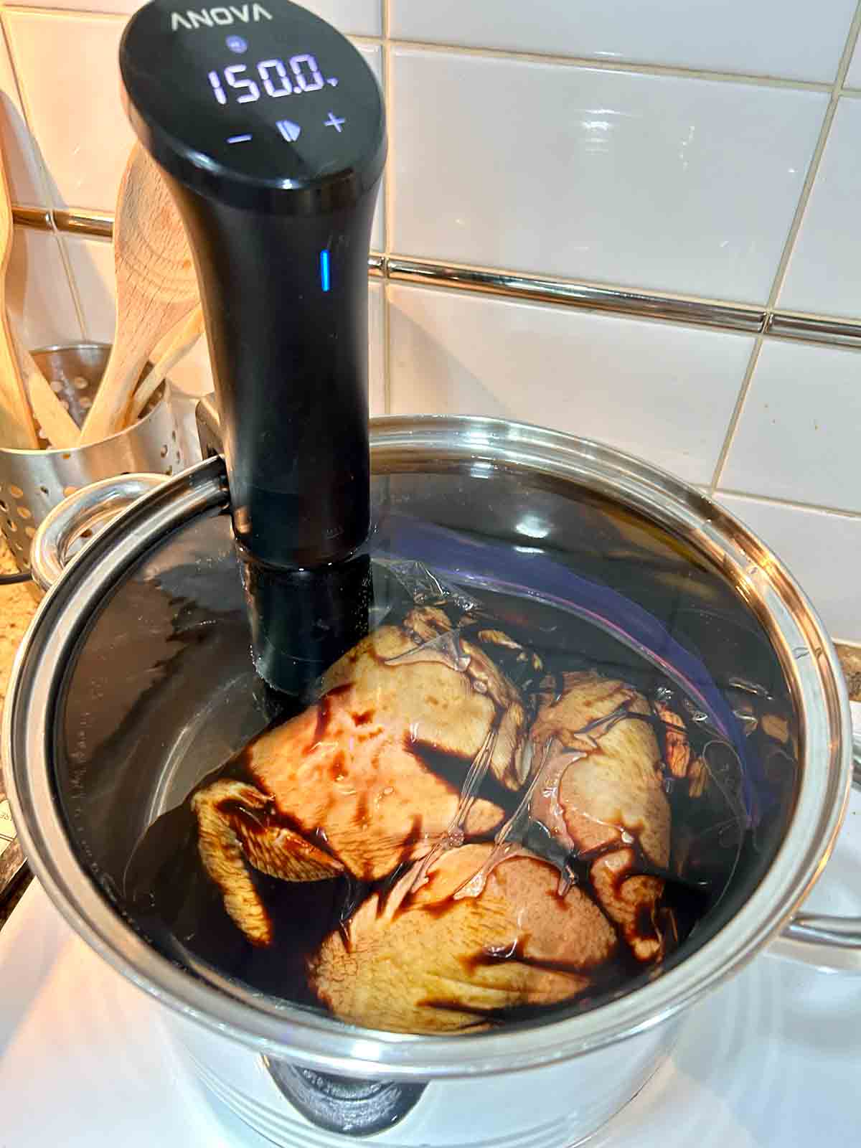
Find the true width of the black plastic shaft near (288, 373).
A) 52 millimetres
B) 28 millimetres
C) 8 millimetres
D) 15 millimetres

A)

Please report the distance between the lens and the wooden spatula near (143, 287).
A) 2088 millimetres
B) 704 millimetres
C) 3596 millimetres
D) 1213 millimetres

B)

